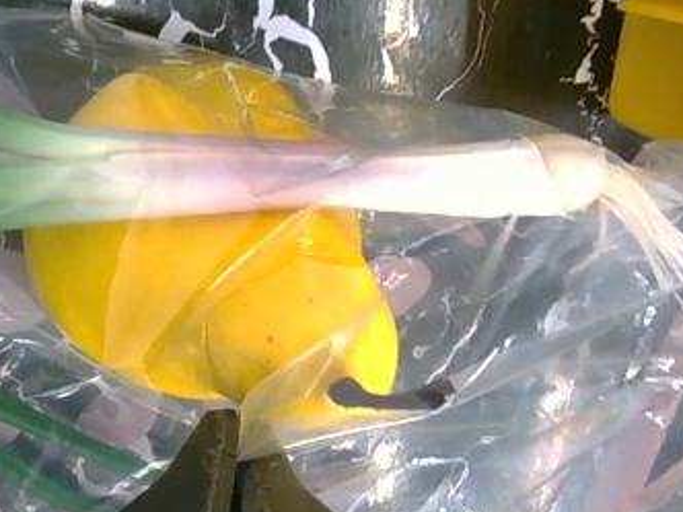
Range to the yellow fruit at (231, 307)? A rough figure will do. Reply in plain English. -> It's 128mm away.
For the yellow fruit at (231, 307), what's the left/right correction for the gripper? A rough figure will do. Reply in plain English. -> 1mm to the left, more or less.
